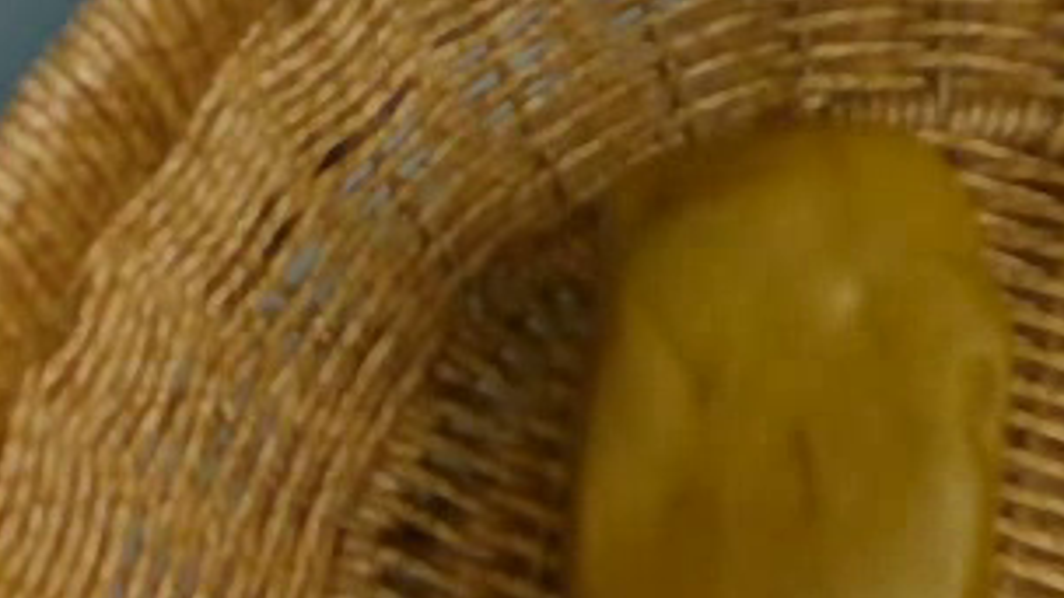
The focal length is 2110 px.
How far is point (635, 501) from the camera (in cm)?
24.8
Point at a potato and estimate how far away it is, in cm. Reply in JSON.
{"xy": [796, 477], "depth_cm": 24.4}
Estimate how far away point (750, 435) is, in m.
0.25
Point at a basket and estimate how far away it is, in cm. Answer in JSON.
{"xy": [152, 340], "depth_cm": 26.8}
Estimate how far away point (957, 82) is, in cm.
30.0
